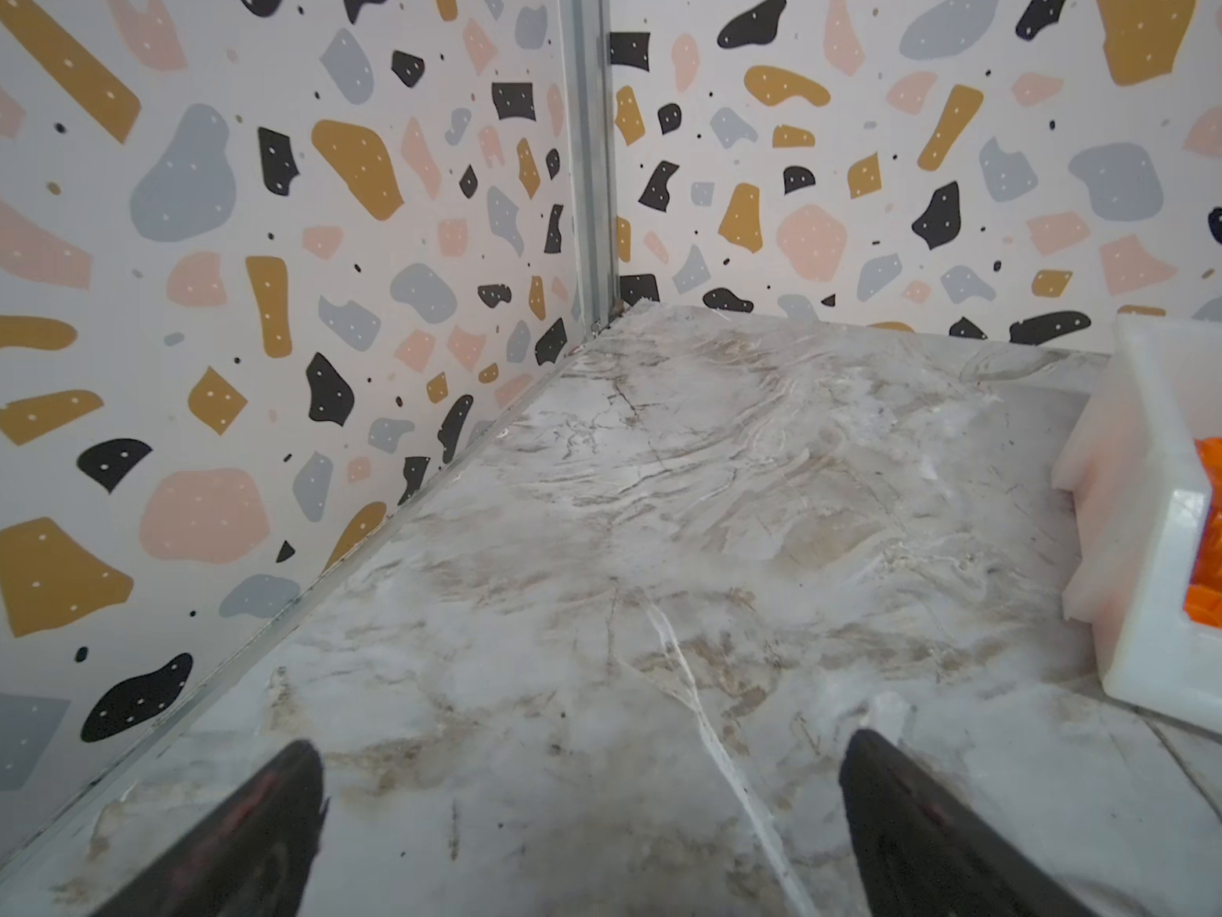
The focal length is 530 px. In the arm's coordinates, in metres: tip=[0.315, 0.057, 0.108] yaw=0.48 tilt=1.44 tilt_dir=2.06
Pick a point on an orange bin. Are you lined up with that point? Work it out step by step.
Orange bin: at (1156, 547)
Spot straight below the gripper: below the image
Offset right in the image ≈ 0.184 m
Offset up in the image ≈ 0.074 m
Image right, in the arm's axes = (cos(yaw), sin(yaw)) = (cos(0.48), sin(0.48)) = (0.887, 0.462)
Image up, in the arm's axes = (-sin(yaw), cos(yaw)) = (-0.462, 0.887)
Move = offset right * image right + offset up * image up = 0.184 * (0.887, 0.462) + 0.074 * (-0.462, 0.887) = (0.129, 0.151) m
Target = tip + move = (0.315, 0.057) + (0.129, 0.151) = (0.444, 0.208) m
Distance to move = sqrt(0.129^2 + 0.151^2) = 0.199 m
Lined up (within 0.02 m)? 0.199 >= 0.02, so no
